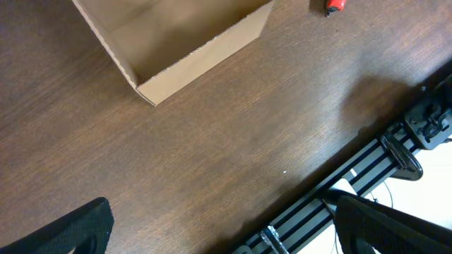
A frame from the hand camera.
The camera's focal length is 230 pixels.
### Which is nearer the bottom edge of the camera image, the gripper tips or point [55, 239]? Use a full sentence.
Point [55, 239] is closer to the bottom edge than the gripper tips.

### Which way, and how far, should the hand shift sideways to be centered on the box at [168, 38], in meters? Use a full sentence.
Compared with the fingertips, the box at [168, 38] sits off to the side by 0.088 m to the left.

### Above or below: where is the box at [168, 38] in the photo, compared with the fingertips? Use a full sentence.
The box at [168, 38] appears above the fingertips in the photo.

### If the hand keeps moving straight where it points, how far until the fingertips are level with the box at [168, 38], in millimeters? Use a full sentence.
Measured along the approach axis, the fingertips are short of the box at [168, 38] by 299 mm.

